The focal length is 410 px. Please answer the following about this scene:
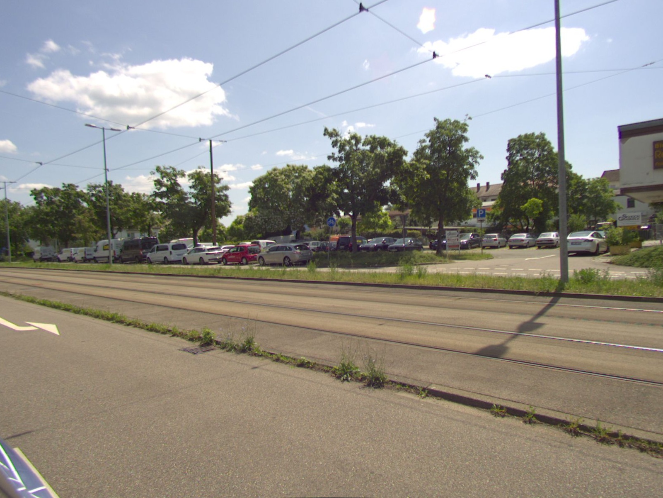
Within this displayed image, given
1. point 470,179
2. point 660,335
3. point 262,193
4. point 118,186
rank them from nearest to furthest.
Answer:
point 660,335 < point 470,179 < point 118,186 < point 262,193

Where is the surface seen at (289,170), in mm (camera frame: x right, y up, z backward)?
(-6637, 11973, -65051)

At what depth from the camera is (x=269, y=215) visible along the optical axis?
61.7 metres

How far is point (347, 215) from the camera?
28.1 metres

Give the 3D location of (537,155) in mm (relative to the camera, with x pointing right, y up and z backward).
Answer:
(25502, 11281, -51265)

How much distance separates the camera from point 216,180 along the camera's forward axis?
43.6 m

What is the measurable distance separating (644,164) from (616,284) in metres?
17.4

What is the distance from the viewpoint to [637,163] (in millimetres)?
22463

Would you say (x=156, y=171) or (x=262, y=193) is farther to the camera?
(x=262, y=193)

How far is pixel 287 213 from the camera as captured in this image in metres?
66.6

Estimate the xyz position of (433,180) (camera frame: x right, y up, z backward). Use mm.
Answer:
(7320, 4779, -29643)

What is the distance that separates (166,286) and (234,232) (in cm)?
6073

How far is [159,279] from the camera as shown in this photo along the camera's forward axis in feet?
67.7

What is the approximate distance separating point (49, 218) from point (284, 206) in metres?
35.7

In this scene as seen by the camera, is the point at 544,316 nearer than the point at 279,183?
Yes

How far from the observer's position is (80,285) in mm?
18685

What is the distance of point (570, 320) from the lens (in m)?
6.96

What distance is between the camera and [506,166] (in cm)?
5287

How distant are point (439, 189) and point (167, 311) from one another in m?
23.9

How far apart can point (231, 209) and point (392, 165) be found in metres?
20.4

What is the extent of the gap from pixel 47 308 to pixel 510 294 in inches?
491

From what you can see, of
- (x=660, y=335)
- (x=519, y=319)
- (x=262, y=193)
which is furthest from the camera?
(x=262, y=193)

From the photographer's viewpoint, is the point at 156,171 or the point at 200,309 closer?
the point at 200,309
